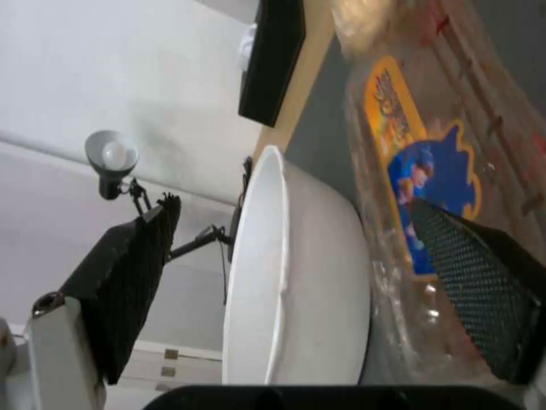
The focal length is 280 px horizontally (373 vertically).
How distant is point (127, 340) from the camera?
8.5 centimetres

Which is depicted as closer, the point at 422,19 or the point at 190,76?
the point at 422,19

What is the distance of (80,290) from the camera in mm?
73

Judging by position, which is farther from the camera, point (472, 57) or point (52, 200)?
point (52, 200)

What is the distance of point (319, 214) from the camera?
0.242 m

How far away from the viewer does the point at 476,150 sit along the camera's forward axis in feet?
0.561

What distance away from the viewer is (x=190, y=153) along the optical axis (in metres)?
0.967

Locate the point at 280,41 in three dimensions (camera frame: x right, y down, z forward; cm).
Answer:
(1.7, -27.6, 62.2)

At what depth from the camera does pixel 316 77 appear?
0.474 meters

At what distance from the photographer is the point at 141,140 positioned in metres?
0.929

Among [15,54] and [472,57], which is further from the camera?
[15,54]

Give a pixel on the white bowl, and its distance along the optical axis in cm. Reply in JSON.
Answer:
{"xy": [296, 286], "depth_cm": 20.4}

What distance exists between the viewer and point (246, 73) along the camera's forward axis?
2.200ft

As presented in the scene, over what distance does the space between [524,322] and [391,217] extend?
157 millimetres

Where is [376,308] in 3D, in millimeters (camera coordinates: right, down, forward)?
(88, 66, 233)

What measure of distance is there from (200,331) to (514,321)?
114.0 centimetres

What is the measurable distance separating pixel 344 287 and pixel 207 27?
2.196 ft

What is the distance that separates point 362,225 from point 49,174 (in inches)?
43.99

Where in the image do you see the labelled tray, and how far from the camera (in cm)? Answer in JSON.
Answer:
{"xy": [432, 142], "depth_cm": 20.0}
